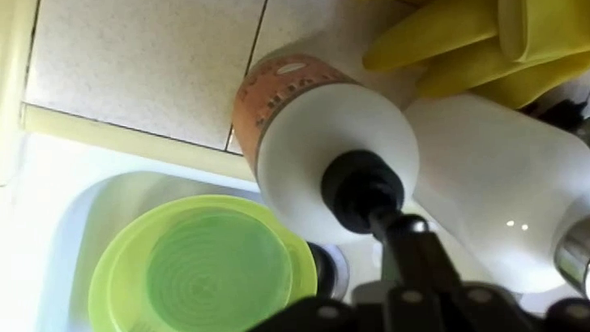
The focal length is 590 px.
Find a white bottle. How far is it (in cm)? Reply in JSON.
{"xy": [309, 118], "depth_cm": 22.6}
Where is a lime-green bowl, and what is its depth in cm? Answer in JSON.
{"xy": [204, 266], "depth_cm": 50.3}
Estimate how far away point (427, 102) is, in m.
0.34
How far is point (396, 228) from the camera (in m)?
0.17
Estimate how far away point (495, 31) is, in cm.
30.7
